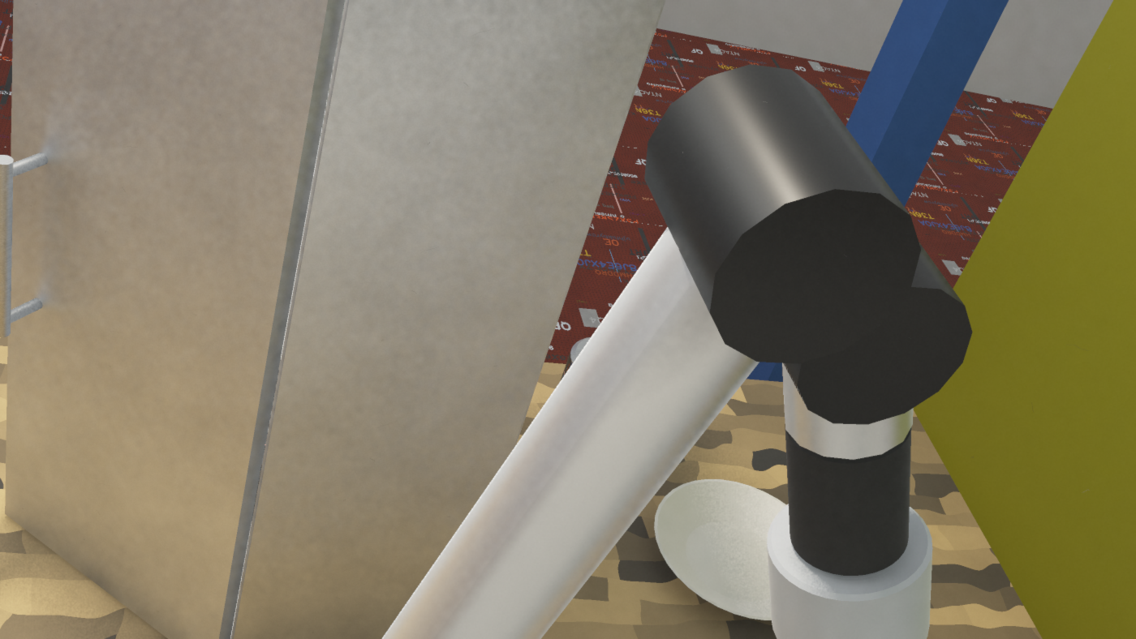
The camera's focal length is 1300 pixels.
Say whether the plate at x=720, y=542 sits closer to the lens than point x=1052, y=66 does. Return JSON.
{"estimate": true}
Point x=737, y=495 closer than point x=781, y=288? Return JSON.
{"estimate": false}
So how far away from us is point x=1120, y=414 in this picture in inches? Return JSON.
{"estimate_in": 46}
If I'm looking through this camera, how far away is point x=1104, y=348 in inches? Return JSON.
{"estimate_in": 47}
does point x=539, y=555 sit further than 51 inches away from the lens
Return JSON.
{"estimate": false}
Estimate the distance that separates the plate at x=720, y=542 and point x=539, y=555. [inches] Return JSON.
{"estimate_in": 28}
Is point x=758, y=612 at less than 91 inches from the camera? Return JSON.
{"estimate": true}
